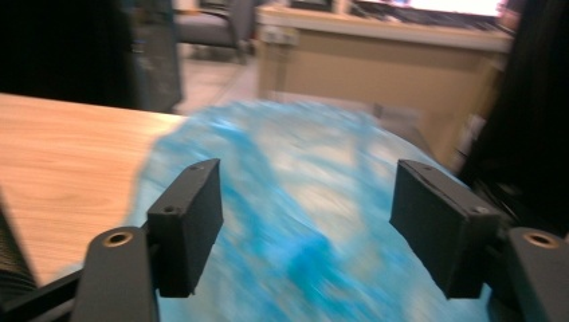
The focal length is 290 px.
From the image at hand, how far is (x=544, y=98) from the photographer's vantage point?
41.91 inches

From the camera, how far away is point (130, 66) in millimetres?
1402

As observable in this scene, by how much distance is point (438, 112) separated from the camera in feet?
5.40

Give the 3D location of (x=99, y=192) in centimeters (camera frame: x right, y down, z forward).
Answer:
(-22.1, 3.8, 34.9)

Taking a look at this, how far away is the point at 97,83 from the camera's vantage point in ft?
4.40

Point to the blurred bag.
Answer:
[302,222]

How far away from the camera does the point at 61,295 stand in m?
0.06

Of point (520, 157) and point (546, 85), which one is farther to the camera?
point (520, 157)

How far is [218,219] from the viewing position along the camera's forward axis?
9.6cm

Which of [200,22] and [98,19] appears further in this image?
[200,22]

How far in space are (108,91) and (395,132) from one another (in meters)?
1.75

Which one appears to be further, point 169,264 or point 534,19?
point 534,19

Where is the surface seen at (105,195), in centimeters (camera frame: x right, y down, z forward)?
(-21.2, 4.1, 34.5)

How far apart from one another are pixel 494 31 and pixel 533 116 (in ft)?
2.05

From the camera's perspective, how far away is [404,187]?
0.10m

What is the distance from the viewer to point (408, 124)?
2186 mm

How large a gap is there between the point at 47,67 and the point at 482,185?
2051 millimetres

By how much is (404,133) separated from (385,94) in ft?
1.79
